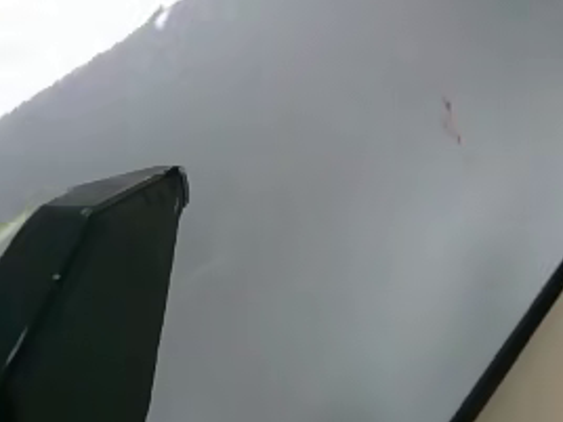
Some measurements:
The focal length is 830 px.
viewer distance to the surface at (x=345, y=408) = 6 inches
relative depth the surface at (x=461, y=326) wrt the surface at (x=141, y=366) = 3 inches
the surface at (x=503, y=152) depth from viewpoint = 7 inches
